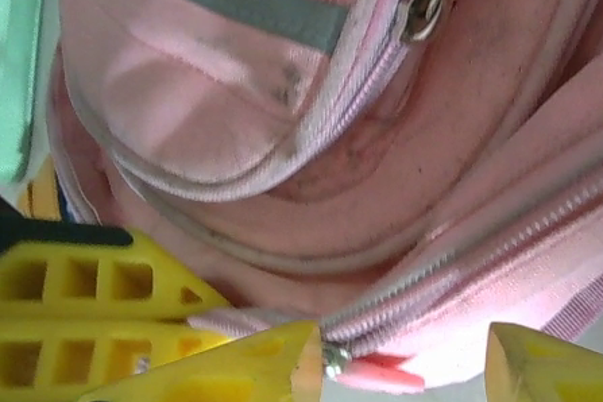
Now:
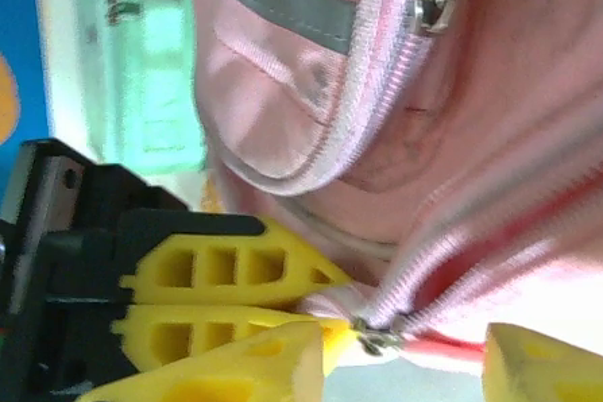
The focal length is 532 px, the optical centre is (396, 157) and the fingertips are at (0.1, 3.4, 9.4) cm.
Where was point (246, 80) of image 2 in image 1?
[172, 81]
